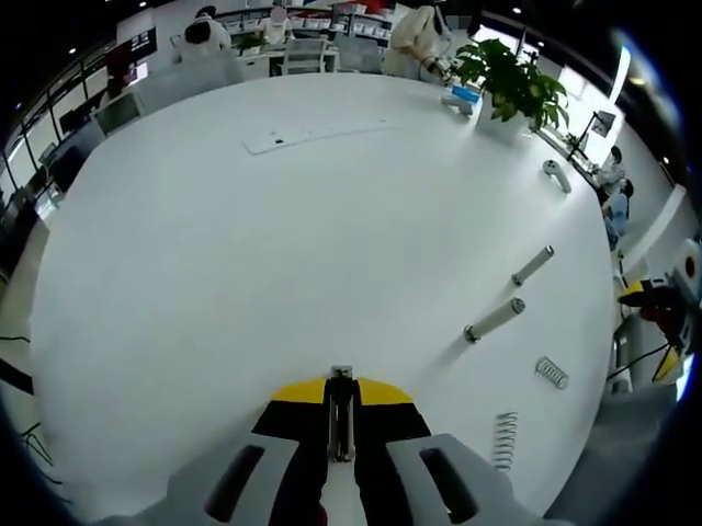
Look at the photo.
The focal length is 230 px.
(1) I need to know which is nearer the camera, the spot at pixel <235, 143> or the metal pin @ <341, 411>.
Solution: The metal pin @ <341, 411>
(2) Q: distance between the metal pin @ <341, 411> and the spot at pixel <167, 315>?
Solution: About 14.9 cm
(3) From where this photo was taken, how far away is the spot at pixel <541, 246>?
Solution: About 24.9 cm
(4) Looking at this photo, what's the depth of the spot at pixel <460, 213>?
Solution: About 24.7 cm
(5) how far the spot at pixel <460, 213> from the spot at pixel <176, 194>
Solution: About 34.4 cm
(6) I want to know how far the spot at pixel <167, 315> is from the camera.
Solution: About 14.2 cm
